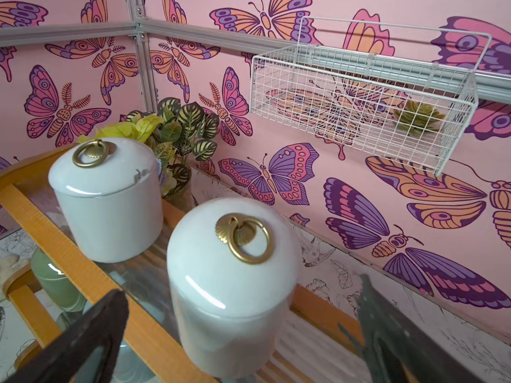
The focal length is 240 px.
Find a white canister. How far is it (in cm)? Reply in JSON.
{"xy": [230, 289], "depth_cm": 11.0}
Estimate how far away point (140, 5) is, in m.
0.694
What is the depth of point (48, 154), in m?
0.305
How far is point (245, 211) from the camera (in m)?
0.137
